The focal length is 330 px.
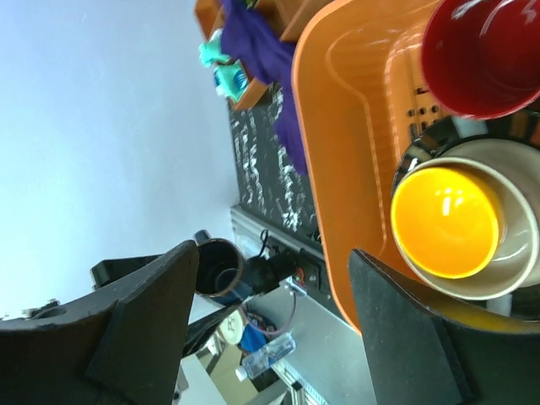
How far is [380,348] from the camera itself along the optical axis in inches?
4.07

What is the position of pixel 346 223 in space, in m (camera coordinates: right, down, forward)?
(0.096, 0.023, 0.437)

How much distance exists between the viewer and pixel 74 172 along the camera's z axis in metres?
0.759

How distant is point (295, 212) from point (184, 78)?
17.53 inches

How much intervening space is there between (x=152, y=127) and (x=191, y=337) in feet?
2.083

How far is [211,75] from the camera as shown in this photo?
873 millimetres

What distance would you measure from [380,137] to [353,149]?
51mm

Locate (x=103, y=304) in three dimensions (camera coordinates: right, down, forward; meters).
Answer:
(-0.040, 0.023, 0.078)

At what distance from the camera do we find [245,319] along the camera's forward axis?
1094 millimetres

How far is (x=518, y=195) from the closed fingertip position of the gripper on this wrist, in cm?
23.4

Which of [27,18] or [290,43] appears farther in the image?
[27,18]

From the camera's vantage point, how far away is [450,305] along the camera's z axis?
78mm

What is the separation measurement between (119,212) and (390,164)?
684 millimetres

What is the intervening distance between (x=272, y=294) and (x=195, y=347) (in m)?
0.632

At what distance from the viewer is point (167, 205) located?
91.7cm

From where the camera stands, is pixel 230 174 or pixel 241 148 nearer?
pixel 241 148

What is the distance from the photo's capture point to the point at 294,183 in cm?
73.0

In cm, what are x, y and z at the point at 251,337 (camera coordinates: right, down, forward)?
(-7.3, 43.0, 107.5)

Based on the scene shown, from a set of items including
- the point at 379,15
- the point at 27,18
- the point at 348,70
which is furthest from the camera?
the point at 27,18

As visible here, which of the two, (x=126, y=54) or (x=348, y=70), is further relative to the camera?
(x=126, y=54)

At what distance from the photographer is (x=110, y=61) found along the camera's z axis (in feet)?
2.399

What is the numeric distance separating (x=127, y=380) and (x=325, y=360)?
2.836 ft

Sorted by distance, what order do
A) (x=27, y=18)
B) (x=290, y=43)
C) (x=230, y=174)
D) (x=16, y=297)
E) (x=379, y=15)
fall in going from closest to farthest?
(x=379, y=15)
(x=290, y=43)
(x=27, y=18)
(x=16, y=297)
(x=230, y=174)

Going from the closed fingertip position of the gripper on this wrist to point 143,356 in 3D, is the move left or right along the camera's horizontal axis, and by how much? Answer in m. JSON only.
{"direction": "left", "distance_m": 0.033}

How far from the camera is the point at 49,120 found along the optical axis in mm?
701

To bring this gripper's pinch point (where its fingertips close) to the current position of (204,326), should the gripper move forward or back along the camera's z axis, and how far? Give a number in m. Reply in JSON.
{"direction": "forward", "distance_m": 0.196}

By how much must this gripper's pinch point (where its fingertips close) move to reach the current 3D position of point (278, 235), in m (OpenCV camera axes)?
(0.014, 0.056, 0.695)
